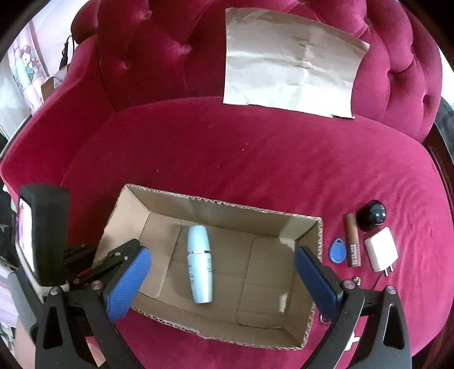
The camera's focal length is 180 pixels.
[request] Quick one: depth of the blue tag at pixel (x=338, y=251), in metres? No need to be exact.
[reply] 0.18 m
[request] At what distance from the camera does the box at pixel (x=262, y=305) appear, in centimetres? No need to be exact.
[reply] 17 cm
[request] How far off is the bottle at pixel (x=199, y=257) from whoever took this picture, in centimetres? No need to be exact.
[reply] 18 cm
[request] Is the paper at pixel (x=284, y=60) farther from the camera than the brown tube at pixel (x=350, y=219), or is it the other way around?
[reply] The paper
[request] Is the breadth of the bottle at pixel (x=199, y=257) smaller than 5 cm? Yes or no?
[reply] Yes
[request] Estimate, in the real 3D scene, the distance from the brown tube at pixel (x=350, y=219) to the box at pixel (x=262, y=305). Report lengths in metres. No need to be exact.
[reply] 0.16 m
